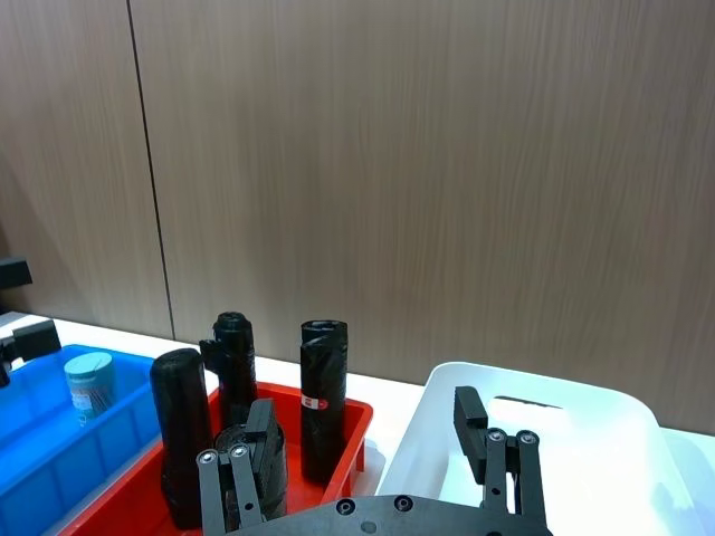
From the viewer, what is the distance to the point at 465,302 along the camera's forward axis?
0.58 m

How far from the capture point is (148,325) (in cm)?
76.7

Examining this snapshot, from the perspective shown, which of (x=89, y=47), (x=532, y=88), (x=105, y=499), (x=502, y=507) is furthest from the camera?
(x=89, y=47)

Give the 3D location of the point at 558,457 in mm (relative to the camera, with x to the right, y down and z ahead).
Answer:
(209, 194, 448)

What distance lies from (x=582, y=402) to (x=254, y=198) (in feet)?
1.57

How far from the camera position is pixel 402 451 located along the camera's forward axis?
35.5 centimetres

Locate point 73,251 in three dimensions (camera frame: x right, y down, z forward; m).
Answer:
(-0.497, -0.030, 0.770)

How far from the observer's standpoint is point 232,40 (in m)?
0.57

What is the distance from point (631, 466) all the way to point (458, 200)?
0.33 m

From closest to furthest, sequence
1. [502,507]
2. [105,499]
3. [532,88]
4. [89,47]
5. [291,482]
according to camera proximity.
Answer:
[502,507] → [105,499] → [291,482] → [532,88] → [89,47]

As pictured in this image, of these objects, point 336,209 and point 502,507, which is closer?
point 502,507

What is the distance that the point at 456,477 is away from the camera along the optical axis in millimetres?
464

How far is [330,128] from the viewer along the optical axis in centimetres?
56.6

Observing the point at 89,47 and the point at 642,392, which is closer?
the point at 642,392

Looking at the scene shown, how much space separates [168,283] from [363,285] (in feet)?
1.11

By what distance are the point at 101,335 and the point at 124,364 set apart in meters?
0.28

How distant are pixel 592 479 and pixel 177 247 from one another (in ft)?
2.07

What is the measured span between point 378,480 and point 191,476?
7.59 inches

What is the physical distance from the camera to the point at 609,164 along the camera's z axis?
1.575 feet

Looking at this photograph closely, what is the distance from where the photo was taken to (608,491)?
0.41 meters

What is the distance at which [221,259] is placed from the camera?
2.223ft

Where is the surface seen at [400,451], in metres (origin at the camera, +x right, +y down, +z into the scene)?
(0.036, 0.145, 0.347)

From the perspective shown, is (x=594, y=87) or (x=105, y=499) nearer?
(x=105, y=499)
